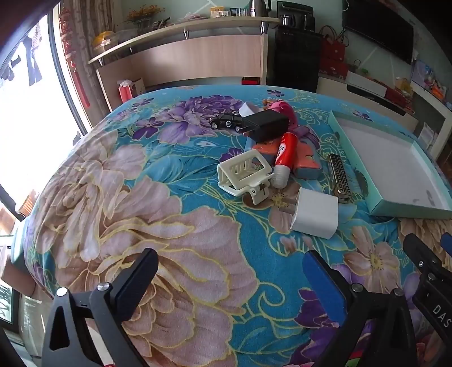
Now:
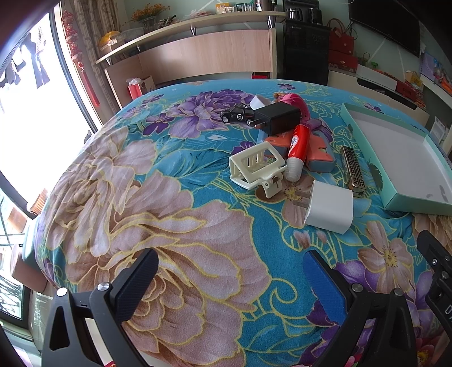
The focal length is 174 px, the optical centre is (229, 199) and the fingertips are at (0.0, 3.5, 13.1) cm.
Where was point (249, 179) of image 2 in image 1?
[237, 186]
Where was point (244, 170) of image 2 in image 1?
[232, 177]
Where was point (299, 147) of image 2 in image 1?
[286, 155]
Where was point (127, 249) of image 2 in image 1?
[117, 254]
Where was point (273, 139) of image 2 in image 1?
[261, 146]
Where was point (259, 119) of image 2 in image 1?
[248, 127]
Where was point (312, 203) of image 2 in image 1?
[298, 209]
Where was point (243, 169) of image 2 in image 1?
[231, 176]
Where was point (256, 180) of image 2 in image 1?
[243, 187]
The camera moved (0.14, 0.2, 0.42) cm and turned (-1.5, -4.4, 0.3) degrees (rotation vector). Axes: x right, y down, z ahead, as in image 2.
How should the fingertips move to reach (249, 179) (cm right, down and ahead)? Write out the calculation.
In image 1: (237, 186)
Lens distortion: small
Corrected for the turn = (237, 186) rotated by (1.5, 4.4, -0.3) degrees = (250, 181)
Parallax in y = 181 - 179 = 2 px, too small to triangulate
Estimated depth ~ 15.8 cm
Right of the camera = (x - centre x) * depth / focal length = (249 - 229) * 15.8 / 174 = 1.8 cm
Down from the camera = (y - centre y) * depth / focal length = (179 - 199) * 15.8 / 174 = -1.8 cm
Offset = (right, down, depth) - fingertips = (1.8, -1.8, 15.8) - (0.0, 3.5, 13.1) = (1.8, -5.3, 2.7) cm
Between the fingers? no
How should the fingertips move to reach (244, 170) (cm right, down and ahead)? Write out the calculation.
In image 1: (232, 177)
Lens distortion: small
Corrected for the turn = (232, 177) rotated by (1.5, 4.4, -0.3) degrees = (245, 172)
Parallax in y = 172 - 170 = 2 px, too small to triangulate
Estimated depth ~ 16.1 cm
Right of the camera = (x - centre x) * depth / focal length = (244 - 229) * 16.1 / 174 = 1.4 cm
Down from the camera = (y - centre y) * depth / focal length = (170 - 199) * 16.1 / 174 = -2.7 cm
Offset = (right, down, depth) - fingertips = (1.4, -2.7, 16.1) - (0.0, 3.5, 13.1) = (1.4, -6.2, 3.0) cm
Between the fingers? no
